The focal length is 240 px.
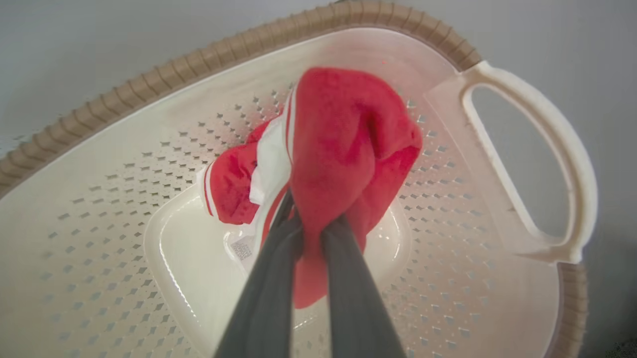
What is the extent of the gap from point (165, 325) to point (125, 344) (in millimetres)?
42

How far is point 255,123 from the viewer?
0.191m

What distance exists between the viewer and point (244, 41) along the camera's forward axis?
118mm

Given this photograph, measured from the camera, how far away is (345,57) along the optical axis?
6.00 inches

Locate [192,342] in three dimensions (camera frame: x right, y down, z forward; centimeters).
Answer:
(-11.4, 15.6, 22.2)

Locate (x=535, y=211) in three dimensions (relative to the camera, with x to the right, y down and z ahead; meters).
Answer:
(0.271, 0.047, 0.295)

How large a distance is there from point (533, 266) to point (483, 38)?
268 mm

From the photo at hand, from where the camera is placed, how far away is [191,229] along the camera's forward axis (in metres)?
0.253

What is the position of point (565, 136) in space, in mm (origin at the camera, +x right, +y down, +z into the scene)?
(124, -19, 117)

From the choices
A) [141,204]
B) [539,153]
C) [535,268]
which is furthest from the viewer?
[539,153]

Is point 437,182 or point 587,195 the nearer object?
point 587,195

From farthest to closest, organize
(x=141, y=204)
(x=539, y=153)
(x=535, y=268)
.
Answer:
(x=539, y=153)
(x=141, y=204)
(x=535, y=268)

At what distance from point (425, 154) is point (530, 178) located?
18.7 cm

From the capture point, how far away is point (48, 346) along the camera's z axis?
0.123 metres

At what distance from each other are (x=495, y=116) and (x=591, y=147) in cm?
14.3

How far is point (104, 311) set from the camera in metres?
0.161

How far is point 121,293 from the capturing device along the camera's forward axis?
0.178 m

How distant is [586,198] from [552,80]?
0.877 feet

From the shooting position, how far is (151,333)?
0.188m

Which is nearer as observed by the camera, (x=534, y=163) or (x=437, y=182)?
(x=437, y=182)

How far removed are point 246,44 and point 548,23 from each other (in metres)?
0.394

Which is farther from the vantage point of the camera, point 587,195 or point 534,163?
point 534,163

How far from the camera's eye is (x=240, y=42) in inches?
4.63
